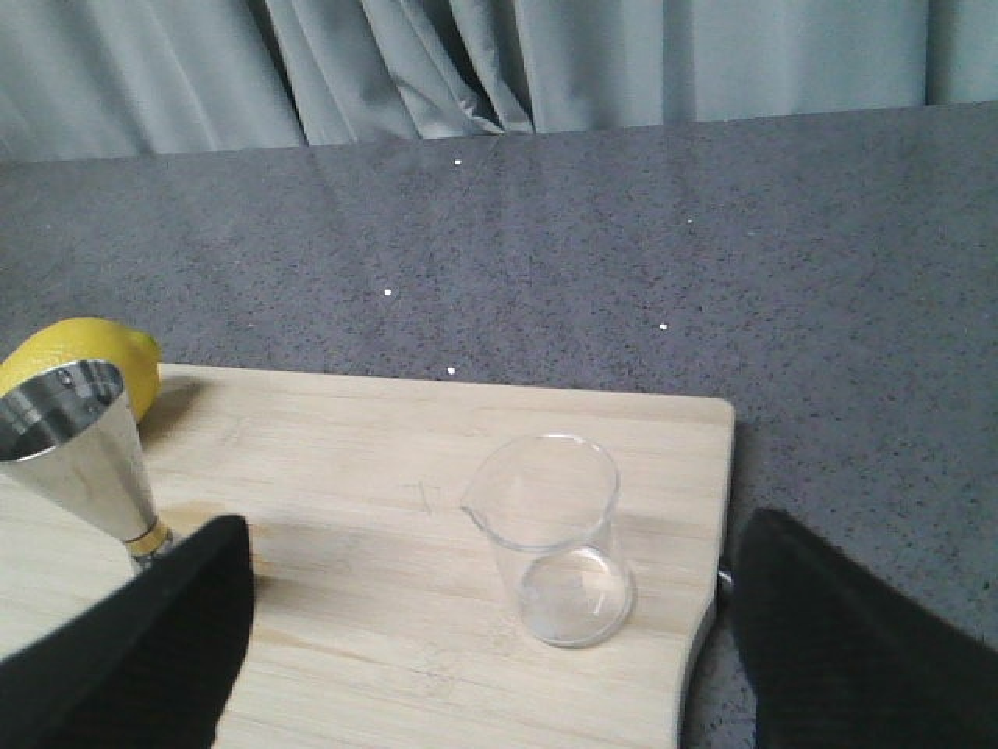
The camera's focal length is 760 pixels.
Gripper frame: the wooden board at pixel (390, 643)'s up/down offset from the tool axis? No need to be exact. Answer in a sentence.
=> Moving 13 centimetres down aligns it.
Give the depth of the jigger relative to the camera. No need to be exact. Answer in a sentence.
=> I'd say 24 centimetres.
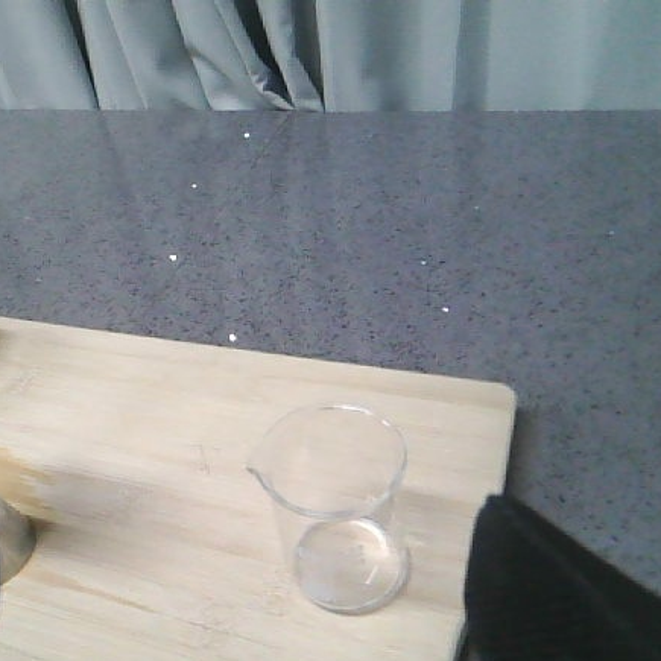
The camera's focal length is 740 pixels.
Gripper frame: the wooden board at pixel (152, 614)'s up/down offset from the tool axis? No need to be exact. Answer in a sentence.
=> Moving 12 centimetres down aligns it.
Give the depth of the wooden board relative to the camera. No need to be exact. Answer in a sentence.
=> I'd say 28 centimetres.
